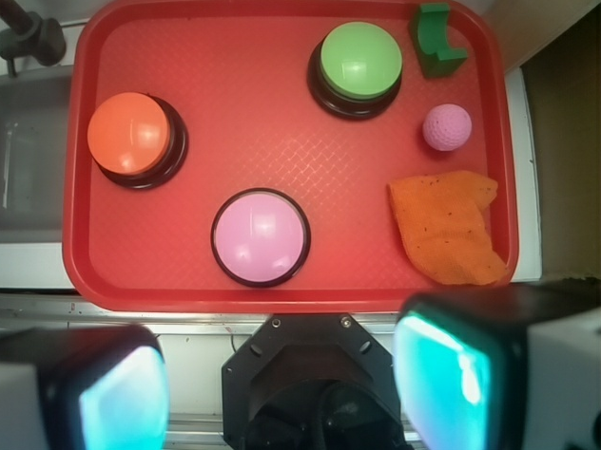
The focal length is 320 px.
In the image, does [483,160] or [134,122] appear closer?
[134,122]

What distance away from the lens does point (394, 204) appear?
11.36 inches

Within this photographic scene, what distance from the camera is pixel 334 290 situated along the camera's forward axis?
28.5 cm

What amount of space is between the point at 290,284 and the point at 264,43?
230 millimetres

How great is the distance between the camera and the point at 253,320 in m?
0.28

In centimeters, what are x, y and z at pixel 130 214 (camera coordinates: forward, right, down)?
(27.5, -15.4, -1.0)

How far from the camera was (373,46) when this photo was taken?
0.27m

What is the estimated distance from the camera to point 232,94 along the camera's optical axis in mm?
289

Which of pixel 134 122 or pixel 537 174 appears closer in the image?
pixel 134 122

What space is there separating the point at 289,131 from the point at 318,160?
0.04 metres

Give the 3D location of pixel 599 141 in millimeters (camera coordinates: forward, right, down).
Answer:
(250, 257, -72)

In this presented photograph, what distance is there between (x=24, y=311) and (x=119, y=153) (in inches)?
7.28

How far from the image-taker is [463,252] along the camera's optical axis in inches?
11.03

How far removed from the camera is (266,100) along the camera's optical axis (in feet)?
0.96

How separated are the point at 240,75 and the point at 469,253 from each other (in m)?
0.27

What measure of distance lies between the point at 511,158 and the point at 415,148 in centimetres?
9.0

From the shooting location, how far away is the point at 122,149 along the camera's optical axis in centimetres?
25.0

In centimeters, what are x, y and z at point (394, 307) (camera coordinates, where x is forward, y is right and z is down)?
(27.6, 8.2, 7.2)

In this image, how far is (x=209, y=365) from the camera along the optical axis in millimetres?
277

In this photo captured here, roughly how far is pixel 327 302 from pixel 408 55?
0.25 metres
